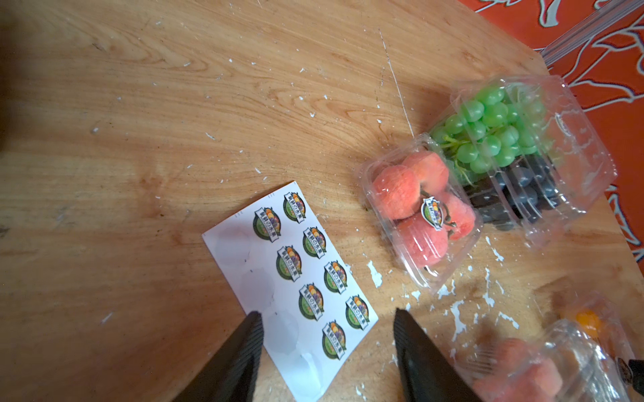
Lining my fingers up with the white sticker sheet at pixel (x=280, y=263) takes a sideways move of 31 mm left.
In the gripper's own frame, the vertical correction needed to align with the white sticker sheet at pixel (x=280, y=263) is 21 mm down.
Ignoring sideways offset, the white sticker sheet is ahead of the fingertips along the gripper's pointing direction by 56 mm.
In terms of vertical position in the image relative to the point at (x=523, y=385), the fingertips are further up.
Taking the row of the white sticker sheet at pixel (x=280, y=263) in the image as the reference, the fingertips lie below it.
